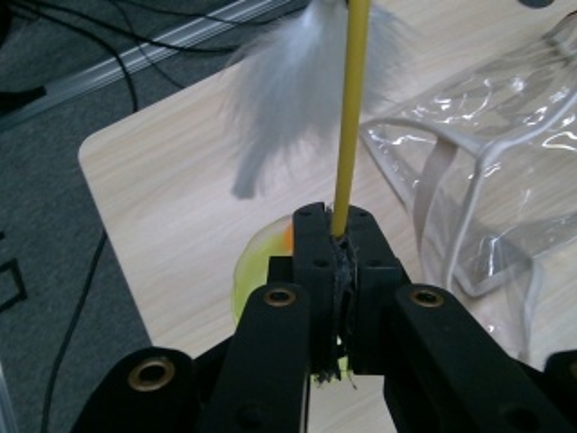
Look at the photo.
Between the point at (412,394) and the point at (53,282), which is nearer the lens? It's the point at (412,394).
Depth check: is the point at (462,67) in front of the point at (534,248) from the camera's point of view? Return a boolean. False
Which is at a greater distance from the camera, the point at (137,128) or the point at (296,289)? Farther: the point at (137,128)
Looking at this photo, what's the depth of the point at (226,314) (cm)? Looks like 38.0 cm.
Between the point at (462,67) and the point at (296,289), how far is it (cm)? I get 43.7 cm.
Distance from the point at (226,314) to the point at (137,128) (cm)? My estimate is 22.6 cm.
